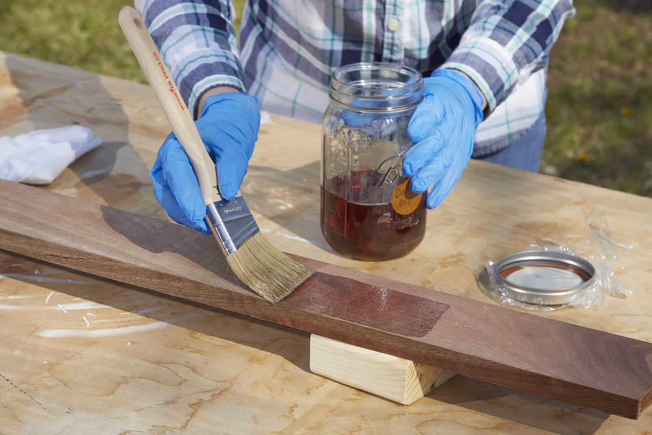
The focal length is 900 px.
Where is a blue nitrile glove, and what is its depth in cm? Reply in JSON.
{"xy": [222, 147], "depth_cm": 81.6}
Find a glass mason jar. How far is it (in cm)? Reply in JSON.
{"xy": [369, 162], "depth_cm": 80.2}
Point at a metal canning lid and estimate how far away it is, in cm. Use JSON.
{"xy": [545, 275], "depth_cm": 81.8}
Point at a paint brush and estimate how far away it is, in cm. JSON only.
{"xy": [219, 212], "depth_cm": 75.9}
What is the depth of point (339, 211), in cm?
82.3
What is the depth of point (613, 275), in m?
0.815
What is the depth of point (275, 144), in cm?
107.6
